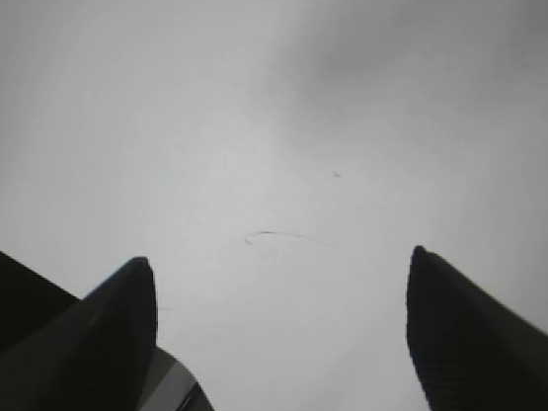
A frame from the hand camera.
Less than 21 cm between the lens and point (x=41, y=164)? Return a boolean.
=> False
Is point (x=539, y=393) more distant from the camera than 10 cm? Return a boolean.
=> False
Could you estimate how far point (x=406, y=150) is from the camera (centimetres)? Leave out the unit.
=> 24.5
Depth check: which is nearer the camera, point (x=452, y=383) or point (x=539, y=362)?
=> point (x=539, y=362)
